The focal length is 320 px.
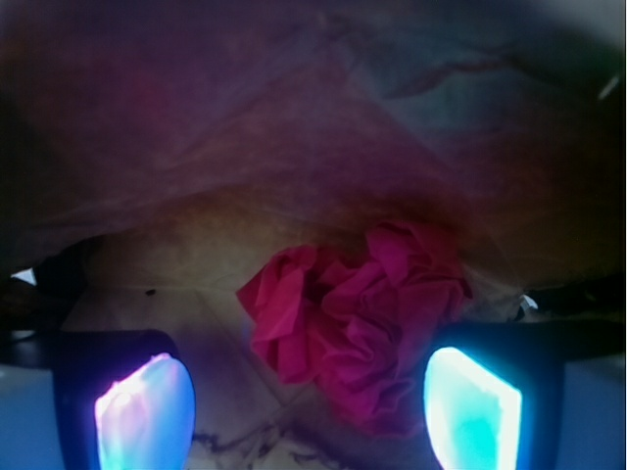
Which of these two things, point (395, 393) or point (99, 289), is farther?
point (99, 289)

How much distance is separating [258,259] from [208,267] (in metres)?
0.017

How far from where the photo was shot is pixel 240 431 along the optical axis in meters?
0.092

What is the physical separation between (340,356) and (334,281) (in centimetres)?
1.8

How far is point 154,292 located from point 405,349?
0.081 m

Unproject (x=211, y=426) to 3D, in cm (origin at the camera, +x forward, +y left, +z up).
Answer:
(9.3, 2.6, -5.5)

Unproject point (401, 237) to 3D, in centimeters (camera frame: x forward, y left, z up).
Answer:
(7.7, -2.5, 0.1)

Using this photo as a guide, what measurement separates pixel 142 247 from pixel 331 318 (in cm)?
6.5

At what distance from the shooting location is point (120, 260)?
0.105 m

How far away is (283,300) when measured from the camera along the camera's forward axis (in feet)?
0.239

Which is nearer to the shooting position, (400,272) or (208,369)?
(400,272)

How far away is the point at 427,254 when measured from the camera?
77 mm

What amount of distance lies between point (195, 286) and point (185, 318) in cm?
1.1

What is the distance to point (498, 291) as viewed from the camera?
0.297 feet

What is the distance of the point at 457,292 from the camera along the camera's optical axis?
0.078m

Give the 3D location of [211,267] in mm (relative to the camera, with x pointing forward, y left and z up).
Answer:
(104, 28, -9)

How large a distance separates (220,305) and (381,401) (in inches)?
2.29

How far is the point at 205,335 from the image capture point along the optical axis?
103mm

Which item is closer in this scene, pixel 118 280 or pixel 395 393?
pixel 395 393

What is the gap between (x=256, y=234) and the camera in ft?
0.326

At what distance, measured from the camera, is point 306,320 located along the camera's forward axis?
0.077m
